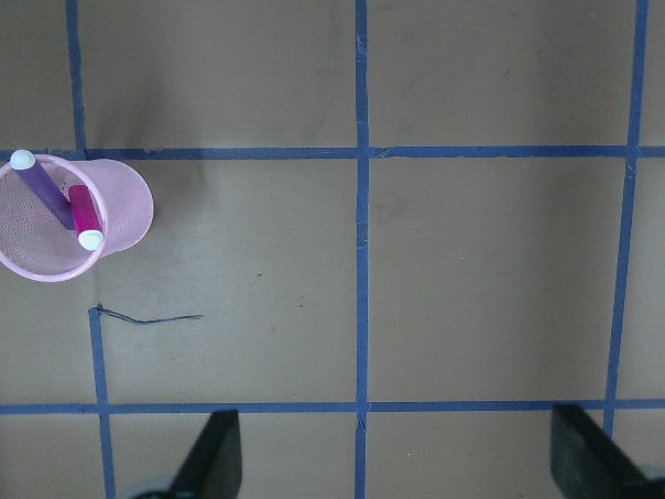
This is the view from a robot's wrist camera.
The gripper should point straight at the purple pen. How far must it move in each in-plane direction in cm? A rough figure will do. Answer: left 23; up 8
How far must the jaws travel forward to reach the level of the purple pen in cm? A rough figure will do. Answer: 19
